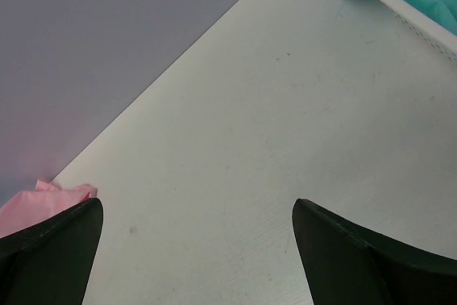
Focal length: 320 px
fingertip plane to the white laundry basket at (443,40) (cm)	15
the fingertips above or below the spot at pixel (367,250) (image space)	above
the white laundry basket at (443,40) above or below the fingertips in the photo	above
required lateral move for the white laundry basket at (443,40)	right
